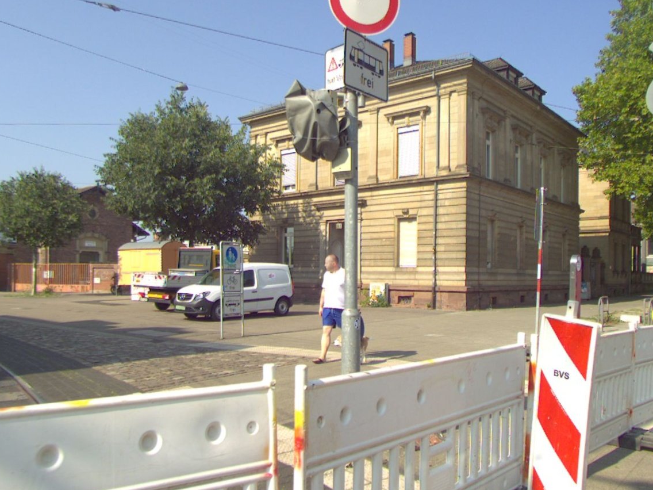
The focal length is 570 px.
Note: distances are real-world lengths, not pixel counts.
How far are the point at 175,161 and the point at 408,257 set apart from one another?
35.1 ft

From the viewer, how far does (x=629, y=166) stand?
97.4ft

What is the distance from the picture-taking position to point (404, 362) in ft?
30.1

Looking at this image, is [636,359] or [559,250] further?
[559,250]

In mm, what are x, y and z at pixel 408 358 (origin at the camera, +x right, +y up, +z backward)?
(1375, -1824, -9545)

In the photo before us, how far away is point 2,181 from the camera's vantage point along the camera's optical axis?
101ft

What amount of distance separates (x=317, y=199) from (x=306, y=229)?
5.16 ft

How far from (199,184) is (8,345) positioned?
13.2 metres

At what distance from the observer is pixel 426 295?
24.4 meters

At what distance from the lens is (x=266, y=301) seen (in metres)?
19.2

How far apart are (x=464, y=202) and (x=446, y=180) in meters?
1.25

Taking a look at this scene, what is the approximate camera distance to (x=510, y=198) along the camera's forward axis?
26879mm

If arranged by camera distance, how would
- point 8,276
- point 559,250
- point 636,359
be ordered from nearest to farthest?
point 636,359, point 559,250, point 8,276

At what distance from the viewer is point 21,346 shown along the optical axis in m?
10.6

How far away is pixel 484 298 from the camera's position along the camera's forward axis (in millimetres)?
24343

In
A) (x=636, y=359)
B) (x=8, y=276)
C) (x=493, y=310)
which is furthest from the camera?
(x=8, y=276)

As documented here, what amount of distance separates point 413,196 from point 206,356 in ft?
55.7

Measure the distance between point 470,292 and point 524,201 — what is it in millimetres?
6939

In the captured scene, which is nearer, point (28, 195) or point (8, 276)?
point (28, 195)

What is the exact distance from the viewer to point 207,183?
74.8ft

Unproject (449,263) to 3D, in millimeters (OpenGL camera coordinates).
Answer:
(5073, -727, -23859)

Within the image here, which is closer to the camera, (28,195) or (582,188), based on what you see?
(28,195)

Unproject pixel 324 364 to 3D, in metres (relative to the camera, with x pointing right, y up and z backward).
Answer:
(-0.03, -1.76, -8.67)
